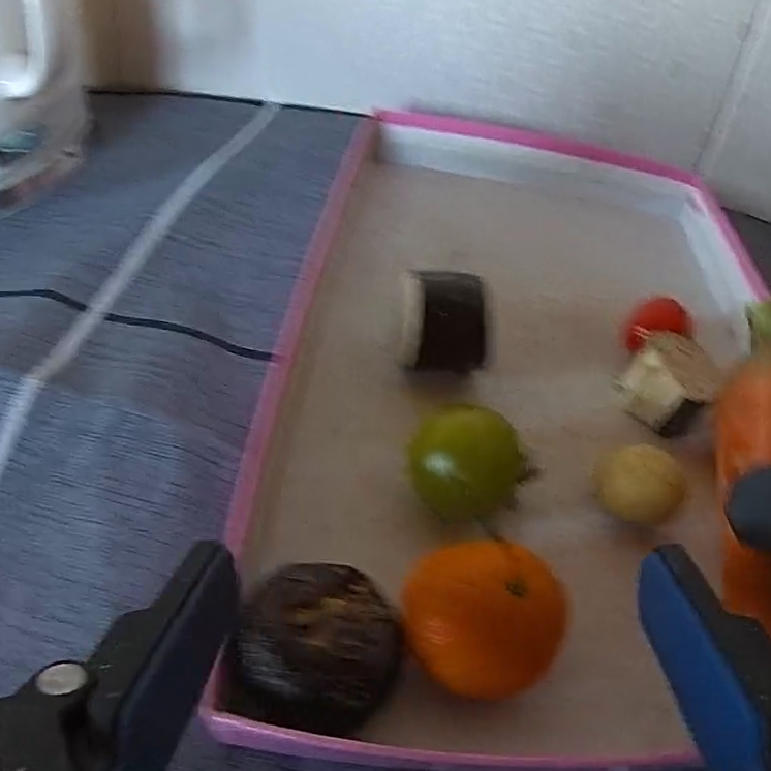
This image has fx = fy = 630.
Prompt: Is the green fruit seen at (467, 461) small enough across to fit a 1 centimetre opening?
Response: no

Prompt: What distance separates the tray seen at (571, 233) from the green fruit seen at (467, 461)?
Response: 18.0 centimetres

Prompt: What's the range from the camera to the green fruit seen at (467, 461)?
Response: 16.8 centimetres

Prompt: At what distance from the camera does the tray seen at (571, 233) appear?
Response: 30.9 centimetres

